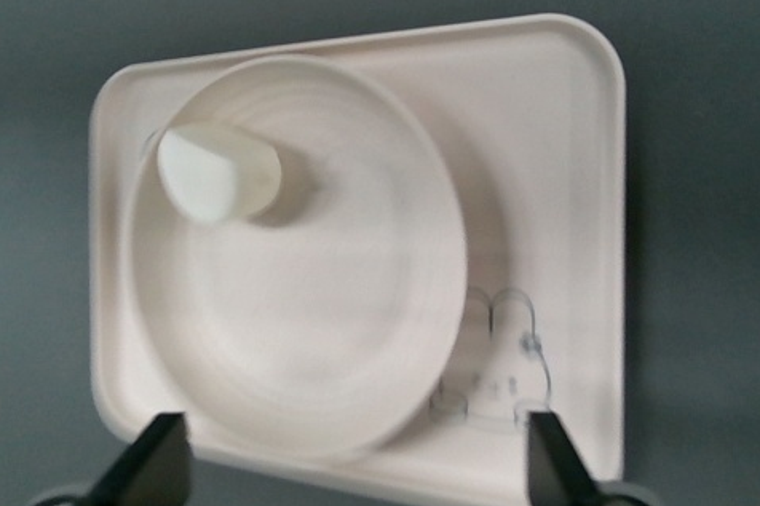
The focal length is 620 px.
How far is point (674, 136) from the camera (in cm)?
25.5
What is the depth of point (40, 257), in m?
0.41
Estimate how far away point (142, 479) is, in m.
0.13
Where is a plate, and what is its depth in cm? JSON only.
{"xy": [302, 320], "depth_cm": 32.7}
